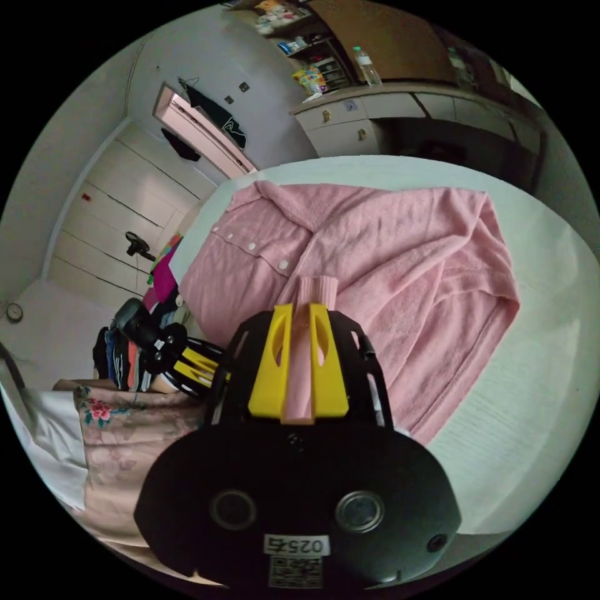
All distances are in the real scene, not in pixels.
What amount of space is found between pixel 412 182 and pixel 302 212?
186 mm

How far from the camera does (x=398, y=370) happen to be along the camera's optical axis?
14.9 centimetres

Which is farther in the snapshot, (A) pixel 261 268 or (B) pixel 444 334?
(A) pixel 261 268

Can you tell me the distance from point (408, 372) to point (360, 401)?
12.3cm

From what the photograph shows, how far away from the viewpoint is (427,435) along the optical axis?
11.6 centimetres

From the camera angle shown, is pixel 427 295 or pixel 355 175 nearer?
pixel 427 295

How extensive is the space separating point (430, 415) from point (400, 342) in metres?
0.09

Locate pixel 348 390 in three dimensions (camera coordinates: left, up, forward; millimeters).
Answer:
(-20, -34, 65)

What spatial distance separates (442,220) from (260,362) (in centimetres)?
23.6

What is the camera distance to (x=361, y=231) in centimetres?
19.3

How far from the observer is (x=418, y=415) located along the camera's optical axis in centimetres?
12.9

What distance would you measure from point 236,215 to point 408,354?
0.47 meters

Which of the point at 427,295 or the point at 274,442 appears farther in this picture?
the point at 427,295

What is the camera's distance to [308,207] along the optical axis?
269 mm

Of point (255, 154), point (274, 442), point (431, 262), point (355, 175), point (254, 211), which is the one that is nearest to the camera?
point (274, 442)

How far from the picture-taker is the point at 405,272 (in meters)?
0.15

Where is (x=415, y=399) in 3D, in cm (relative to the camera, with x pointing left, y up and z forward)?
(-11.6, -9.2, 13.6)

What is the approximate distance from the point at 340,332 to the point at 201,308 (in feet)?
1.17

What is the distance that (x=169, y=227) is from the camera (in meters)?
2.42

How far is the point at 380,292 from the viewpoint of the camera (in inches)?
6.46

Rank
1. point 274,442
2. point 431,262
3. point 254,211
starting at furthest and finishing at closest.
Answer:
point 254,211
point 431,262
point 274,442

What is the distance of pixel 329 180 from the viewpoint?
0.28m

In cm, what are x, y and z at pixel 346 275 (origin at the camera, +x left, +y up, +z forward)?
(-5.2, 3.4, 18.9)
